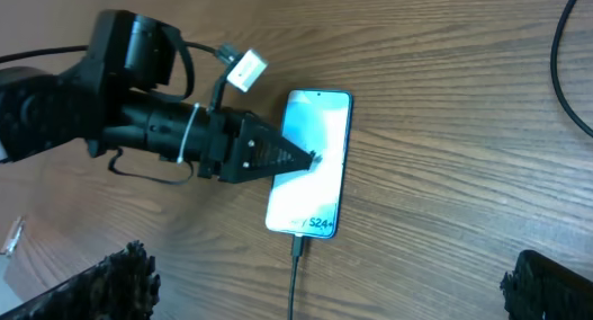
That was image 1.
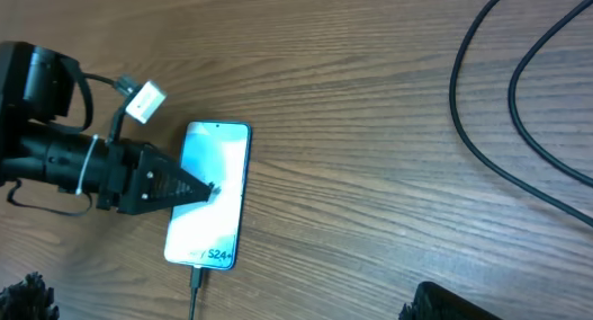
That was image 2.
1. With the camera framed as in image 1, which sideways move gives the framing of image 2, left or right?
right
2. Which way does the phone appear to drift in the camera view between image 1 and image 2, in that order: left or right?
left
